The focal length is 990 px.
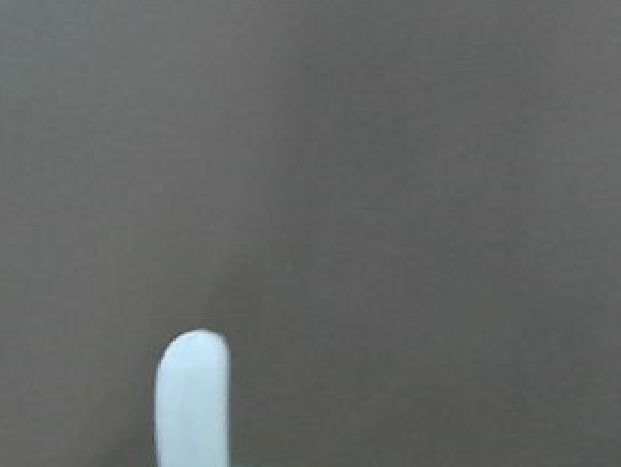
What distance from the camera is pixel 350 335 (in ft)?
0.990

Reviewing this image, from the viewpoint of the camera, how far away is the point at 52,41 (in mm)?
377

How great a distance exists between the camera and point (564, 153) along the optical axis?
0.299m

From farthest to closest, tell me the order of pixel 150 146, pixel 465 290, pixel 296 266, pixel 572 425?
pixel 150 146 → pixel 296 266 → pixel 465 290 → pixel 572 425

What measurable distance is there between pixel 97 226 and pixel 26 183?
0.035m

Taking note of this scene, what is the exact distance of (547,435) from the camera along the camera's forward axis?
0.273m

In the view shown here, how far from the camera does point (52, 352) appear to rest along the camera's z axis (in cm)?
33.3

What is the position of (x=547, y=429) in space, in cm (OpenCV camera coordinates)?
(6.7, 5.5, 27.4)

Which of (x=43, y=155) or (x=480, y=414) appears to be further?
(x=43, y=155)

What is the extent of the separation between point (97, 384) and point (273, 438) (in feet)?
0.210

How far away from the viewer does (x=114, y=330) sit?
0.329 metres

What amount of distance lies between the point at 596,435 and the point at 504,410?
0.027 meters

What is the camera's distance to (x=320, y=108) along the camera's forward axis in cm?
33.1

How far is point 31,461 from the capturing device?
32.3 cm

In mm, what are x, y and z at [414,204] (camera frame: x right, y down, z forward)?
(33, -9, 309)

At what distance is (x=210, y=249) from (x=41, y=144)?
0.082m

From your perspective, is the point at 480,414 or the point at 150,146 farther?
the point at 150,146

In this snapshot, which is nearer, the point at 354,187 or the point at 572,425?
the point at 572,425

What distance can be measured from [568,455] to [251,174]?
0.447 ft

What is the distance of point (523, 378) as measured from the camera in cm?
28.1

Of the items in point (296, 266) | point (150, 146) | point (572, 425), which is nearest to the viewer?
point (572, 425)

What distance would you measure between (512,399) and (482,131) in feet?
0.279

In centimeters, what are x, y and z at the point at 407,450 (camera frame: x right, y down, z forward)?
(2.8, 6.3, 28.5)
